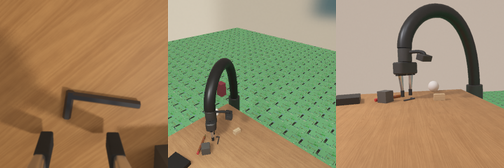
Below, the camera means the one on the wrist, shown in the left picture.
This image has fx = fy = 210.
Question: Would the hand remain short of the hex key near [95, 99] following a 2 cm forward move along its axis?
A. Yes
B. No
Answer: B.

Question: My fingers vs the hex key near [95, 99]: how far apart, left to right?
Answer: right: 1.2 cm

